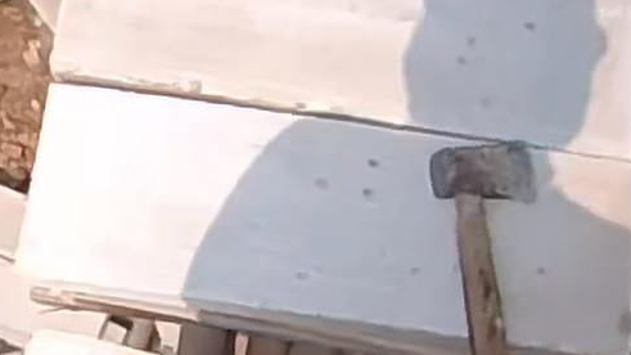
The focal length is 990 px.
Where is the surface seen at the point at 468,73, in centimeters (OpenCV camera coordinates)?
(15.8, -10.7, 103.9)

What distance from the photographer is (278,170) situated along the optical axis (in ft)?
3.233

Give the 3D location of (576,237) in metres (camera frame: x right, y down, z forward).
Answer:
(0.259, 0.060, 0.998)

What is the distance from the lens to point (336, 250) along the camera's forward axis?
0.972m

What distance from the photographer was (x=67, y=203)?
978mm

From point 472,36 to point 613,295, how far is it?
0.300 meters

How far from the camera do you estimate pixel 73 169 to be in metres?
0.981

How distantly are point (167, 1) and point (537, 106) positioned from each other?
0.398m

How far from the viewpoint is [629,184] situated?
3.356 feet

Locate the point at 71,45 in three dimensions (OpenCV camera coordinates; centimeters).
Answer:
(-25.2, -13.6, 100.7)

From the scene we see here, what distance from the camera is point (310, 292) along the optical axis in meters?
0.959

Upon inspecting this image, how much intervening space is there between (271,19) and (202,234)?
23.9 centimetres

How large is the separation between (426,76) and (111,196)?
0.346 metres

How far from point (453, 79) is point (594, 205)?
7.55 inches

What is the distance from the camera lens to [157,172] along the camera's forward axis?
99.9cm

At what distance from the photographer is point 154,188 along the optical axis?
99.7 cm

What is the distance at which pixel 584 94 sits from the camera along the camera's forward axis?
103.2 cm

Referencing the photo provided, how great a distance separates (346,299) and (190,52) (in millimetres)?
300
